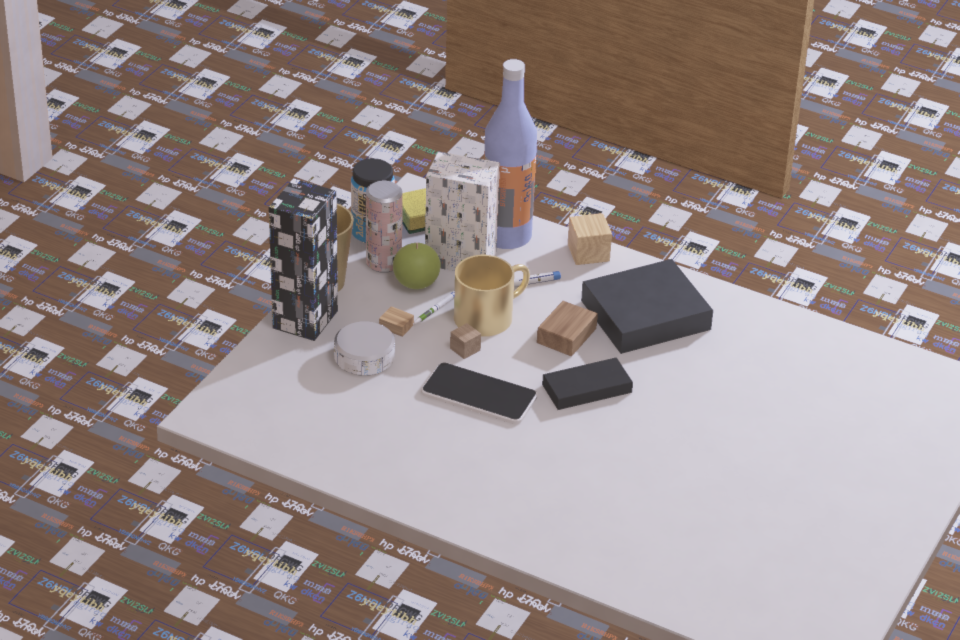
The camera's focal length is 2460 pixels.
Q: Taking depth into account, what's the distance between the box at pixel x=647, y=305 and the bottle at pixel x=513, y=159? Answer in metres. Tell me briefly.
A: About 0.29 metres apart.
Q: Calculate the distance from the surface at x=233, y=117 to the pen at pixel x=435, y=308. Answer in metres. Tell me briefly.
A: Roughly 1.99 metres in a straight line.
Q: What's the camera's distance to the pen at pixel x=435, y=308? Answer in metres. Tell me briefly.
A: Estimated at 3.54 metres.
